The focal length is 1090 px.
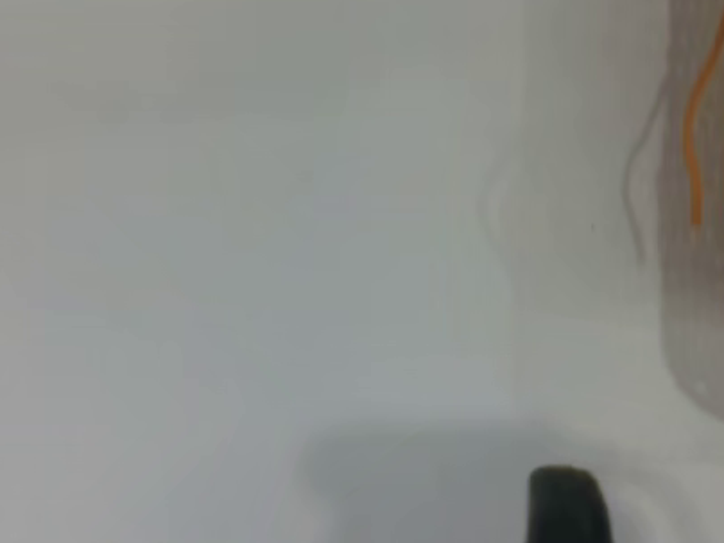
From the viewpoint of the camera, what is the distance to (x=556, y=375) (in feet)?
1.458

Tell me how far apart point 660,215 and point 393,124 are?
12.0 cm

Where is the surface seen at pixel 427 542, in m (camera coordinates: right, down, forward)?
(0.026, 0.109, 0.440)

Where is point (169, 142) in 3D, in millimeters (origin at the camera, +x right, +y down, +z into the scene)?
(-83, -56, 484)

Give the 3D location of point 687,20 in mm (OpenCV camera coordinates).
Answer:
(138, -107, 463)

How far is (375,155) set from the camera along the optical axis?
1.545 ft

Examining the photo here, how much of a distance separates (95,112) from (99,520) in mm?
175

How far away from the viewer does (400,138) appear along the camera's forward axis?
1.544 feet

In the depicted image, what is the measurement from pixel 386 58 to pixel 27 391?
8.16 inches

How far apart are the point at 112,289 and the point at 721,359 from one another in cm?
25.6

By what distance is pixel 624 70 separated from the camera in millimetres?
463

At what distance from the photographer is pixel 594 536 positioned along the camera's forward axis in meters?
0.108

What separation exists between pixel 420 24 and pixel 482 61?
32 millimetres

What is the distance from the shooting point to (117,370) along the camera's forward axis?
47.0 centimetres

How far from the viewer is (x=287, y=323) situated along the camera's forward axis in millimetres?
463

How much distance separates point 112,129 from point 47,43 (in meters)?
0.050

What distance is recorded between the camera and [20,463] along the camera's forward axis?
468 millimetres

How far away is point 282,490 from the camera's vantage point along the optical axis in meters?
0.452
